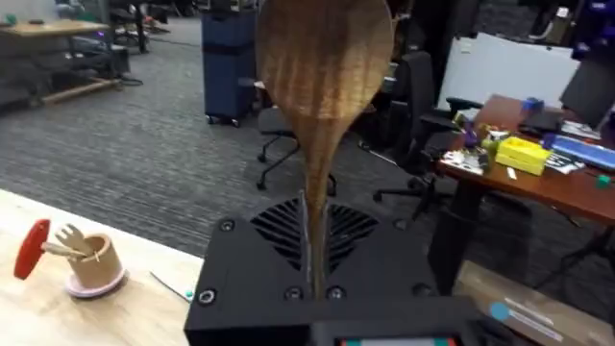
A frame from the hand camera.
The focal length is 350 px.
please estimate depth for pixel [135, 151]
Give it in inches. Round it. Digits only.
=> 112
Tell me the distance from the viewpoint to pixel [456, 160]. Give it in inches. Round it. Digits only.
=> 54
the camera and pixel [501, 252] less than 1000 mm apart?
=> nope
